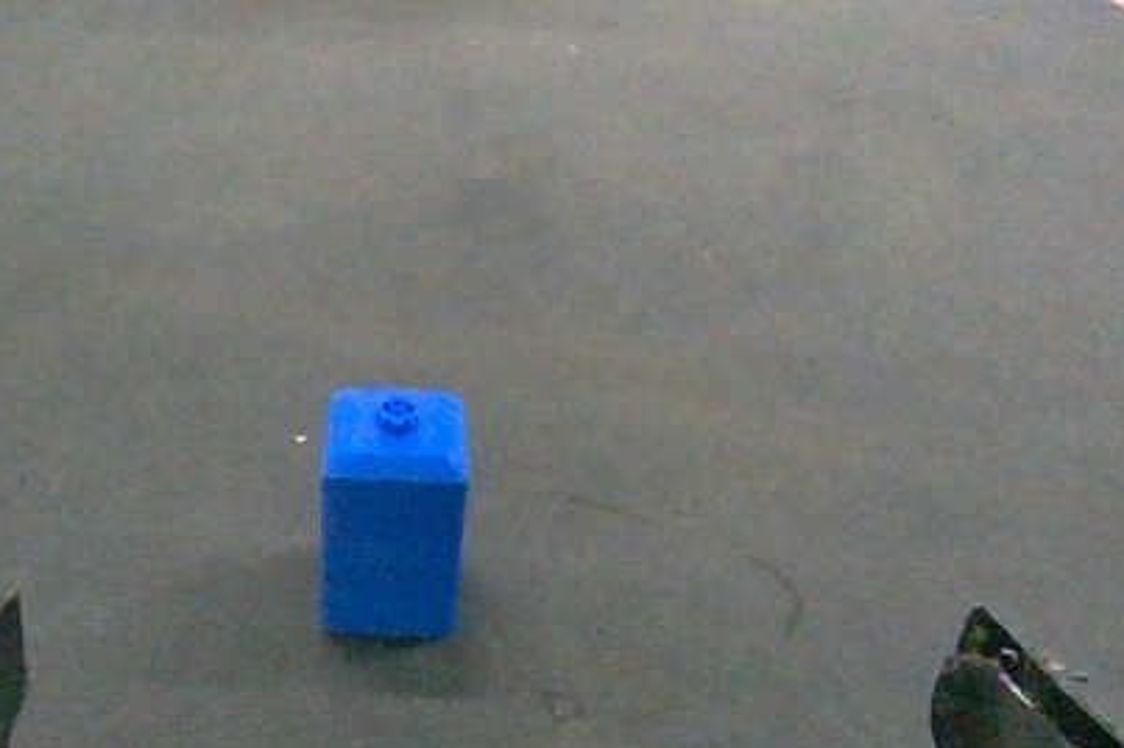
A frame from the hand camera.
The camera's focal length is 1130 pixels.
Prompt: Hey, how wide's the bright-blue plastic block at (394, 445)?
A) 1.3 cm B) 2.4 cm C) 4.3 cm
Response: C

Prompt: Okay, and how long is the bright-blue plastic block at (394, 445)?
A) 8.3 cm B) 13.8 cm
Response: A

